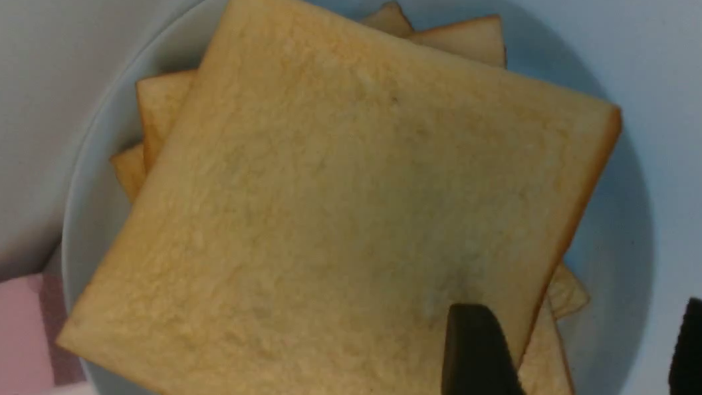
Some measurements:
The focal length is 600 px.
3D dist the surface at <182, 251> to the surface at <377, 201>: 0.054m.
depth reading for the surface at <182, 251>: 0.162m.
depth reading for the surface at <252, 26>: 0.173m.
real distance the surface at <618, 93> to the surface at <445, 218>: 0.096m.
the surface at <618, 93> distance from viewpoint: 0.208m.
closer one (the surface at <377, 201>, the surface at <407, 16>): The surface at <377, 201>.
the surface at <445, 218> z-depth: 0.154m.
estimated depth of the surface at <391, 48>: 0.166m.
